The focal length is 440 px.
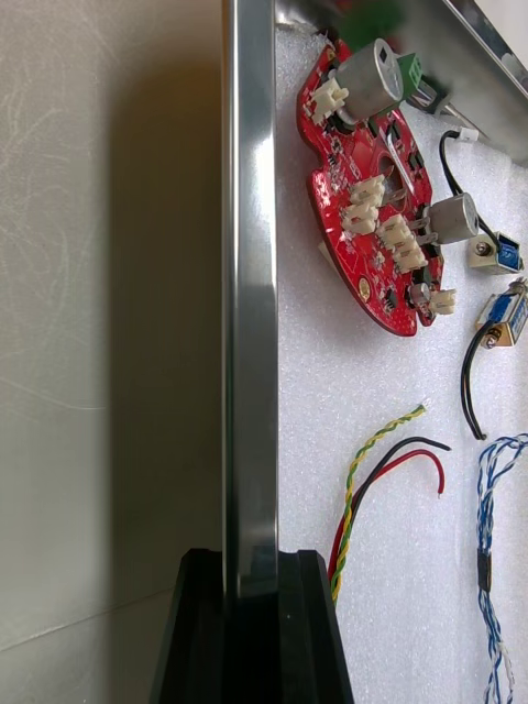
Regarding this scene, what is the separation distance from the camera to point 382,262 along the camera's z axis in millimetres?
151

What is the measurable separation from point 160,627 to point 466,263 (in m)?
0.206

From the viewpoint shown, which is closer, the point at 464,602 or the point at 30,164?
the point at 30,164

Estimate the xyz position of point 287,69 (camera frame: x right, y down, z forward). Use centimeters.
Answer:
(1.1, -9.8, 14.9)

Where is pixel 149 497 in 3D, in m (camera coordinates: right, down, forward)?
(-0.030, 0.041, 0.122)

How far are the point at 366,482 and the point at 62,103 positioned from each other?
0.528 feet

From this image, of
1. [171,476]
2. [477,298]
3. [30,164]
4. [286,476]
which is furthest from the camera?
[477,298]

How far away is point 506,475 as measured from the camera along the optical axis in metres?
0.242

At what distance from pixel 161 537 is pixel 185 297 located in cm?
7.0

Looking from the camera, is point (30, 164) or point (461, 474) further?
point (461, 474)

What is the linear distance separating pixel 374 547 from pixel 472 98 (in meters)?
0.191

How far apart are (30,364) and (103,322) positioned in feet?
0.068

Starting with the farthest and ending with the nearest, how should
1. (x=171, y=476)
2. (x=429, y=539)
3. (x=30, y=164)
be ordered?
(x=429, y=539), (x=171, y=476), (x=30, y=164)

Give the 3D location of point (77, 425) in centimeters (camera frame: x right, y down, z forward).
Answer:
(-4.5, 1.9, 11.1)

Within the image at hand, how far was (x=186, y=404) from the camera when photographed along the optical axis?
0.129 meters

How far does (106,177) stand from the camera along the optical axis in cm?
11.4

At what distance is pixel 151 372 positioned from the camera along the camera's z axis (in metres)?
0.122

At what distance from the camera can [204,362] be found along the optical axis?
13.3 cm

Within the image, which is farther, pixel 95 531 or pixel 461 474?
pixel 461 474

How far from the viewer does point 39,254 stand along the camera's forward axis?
10.5cm

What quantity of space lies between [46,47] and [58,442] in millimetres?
97

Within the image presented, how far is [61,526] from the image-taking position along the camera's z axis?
0.356 feet

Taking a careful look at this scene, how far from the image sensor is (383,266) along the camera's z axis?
0.497 ft
